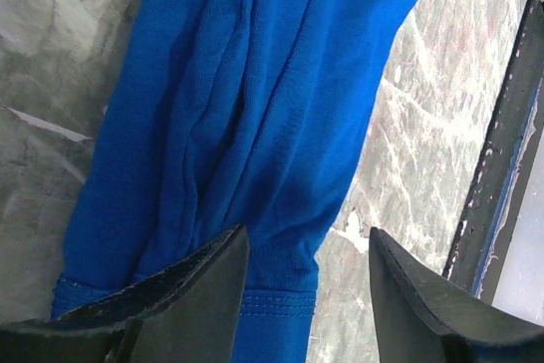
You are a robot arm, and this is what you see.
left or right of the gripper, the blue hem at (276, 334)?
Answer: Left.
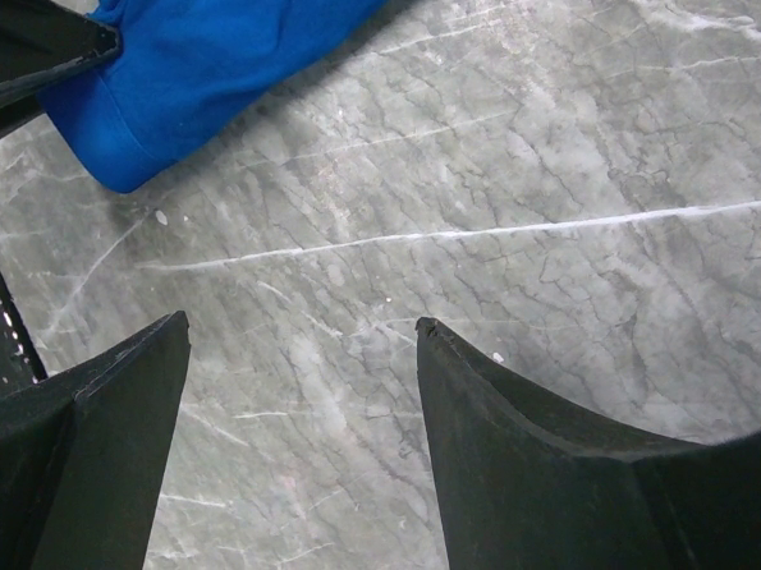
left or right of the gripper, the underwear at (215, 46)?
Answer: Left.
